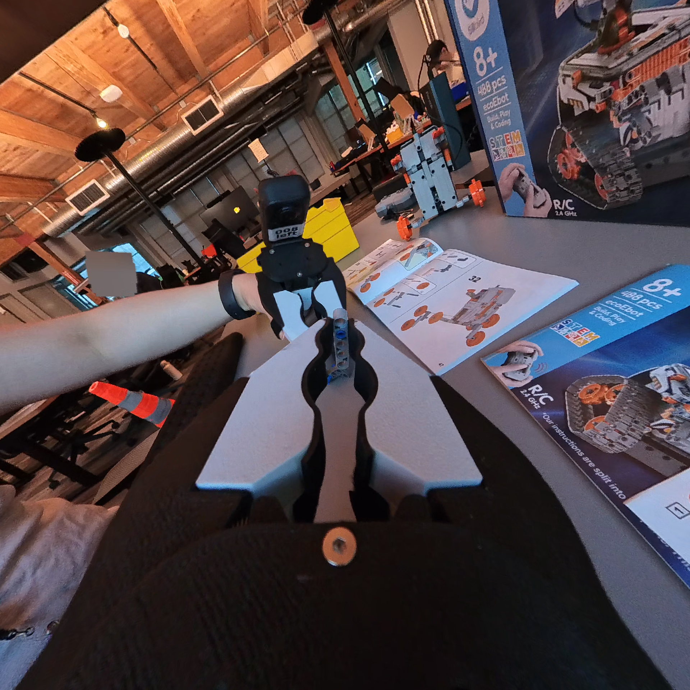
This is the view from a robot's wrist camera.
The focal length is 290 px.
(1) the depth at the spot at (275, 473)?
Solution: Looks like 6.6 centimetres.
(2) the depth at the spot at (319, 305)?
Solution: Looks like 30.4 centimetres.
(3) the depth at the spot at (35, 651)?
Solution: Looks like 24.0 centimetres.
